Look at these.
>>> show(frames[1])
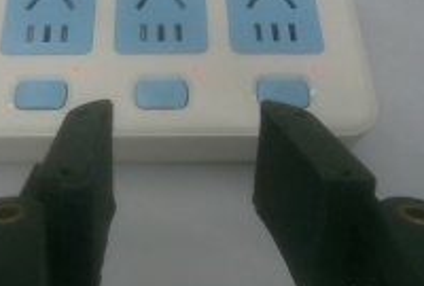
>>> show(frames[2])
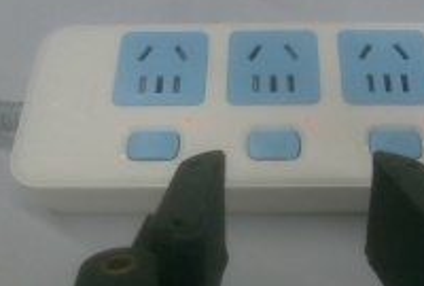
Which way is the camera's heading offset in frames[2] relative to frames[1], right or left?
left
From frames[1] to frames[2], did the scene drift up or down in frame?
down
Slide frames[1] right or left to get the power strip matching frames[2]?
right
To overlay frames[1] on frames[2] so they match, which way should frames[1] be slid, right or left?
right
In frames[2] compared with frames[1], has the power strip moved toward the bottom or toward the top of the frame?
toward the bottom
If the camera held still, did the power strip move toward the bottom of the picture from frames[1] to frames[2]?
yes
